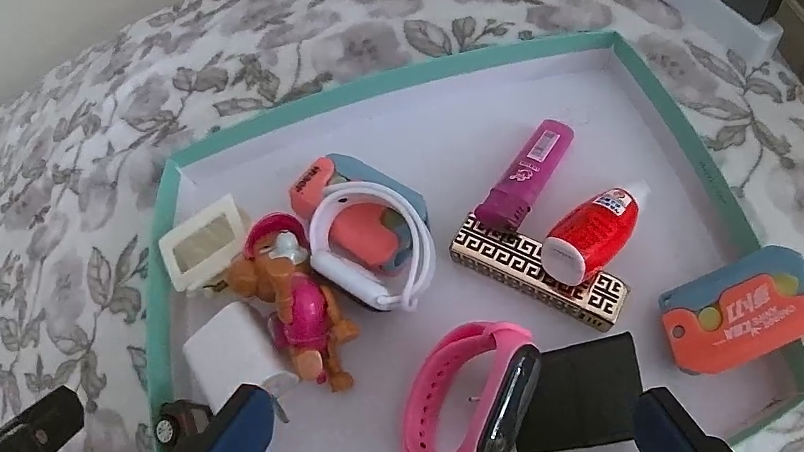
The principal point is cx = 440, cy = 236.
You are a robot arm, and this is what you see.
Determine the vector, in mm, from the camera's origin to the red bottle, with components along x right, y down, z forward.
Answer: [57, -11, 166]
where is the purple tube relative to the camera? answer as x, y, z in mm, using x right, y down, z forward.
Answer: [31, -33, 192]
